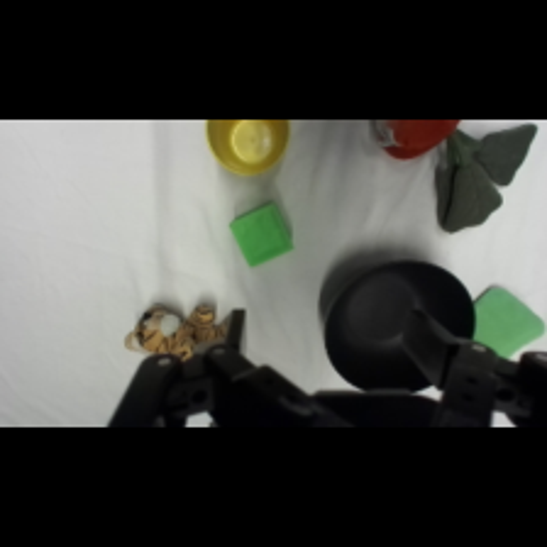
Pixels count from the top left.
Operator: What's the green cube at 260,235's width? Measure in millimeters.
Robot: From the image, the width of the green cube at 260,235 is estimated at 57 mm.
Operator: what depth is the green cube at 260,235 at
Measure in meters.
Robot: In camera coordinates, the green cube at 260,235 has a depth of 0.329 m.
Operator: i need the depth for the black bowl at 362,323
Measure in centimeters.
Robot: In this image, the depth of the black bowl at 362,323 is roughly 40.5 cm.
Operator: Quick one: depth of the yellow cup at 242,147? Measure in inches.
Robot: Relative to the camera, the yellow cup at 242,147 sits at a depth of 13.8 in.
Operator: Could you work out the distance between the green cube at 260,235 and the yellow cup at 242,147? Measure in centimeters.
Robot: In the real scene, the green cube at 260,235 and the yellow cup at 242,147 are separated by 11.0 cm, point to point.
